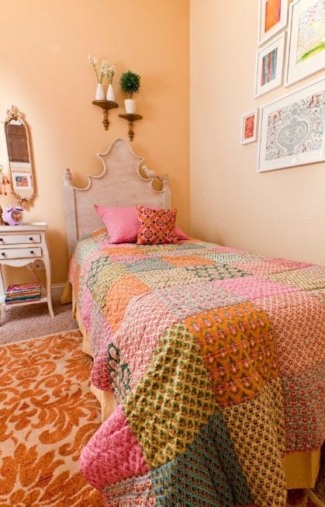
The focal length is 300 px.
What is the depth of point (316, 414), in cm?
111.4
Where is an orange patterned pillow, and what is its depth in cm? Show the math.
Position in the image: (157, 226)
Endpoints: (138, 216), (178, 241)
Span in pixels = √((178 - 138)² + (241 - 216)²) = 47 px
Real span ≈ 36.8 cm
Depth = focal length × real span / span in pixels = 300 × 36.8 / 47 = 234.9 cm
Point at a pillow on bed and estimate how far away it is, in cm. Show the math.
Position in the image: (120, 223)
Endpoints: (95, 204), (136, 239)
Span in pixels = √((136 - 95)² + (239 - 204)²) = 54 px
Real span ≈ 42.7 cm
Depth = focal length × real span / span in pixels = 300 × 42.7 / 54 = 237.2 cm
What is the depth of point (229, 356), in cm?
102.6
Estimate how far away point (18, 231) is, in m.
2.263
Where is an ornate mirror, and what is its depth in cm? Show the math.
Position in the image: (19, 157)
Endpoints: (12, 105), (26, 208)
Span in pixels = √((26 - 12)² + (208 - 105)²) = 104 px
Real span ≈ 86.5 cm
Depth = focal length × real span / span in pixels = 300 × 86.5 / 104 = 249.5 cm
